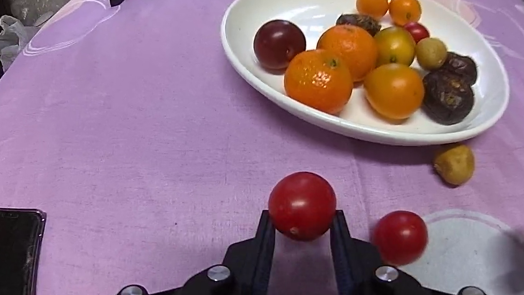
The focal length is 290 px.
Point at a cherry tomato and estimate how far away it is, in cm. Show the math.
Pixel: (304, 201)
Edge pixels: (289, 237), (314, 174)
Span in the image = √((314 - 289)² + (237 - 174)²) = 68 px
Real span ≈ 2.8 cm
Depth = focal length · real span / span in the image = 290 · 2.8 / 68 = 11.9 cm
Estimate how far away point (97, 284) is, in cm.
11.8
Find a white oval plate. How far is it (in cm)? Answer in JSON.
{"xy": [311, 1], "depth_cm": 28.4}
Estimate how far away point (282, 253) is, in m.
0.143
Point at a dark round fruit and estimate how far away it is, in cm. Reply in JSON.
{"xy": [278, 41], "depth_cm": 19.1}
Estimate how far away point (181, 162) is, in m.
0.170
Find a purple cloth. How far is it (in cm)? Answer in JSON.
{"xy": [123, 125], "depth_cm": 18.2}
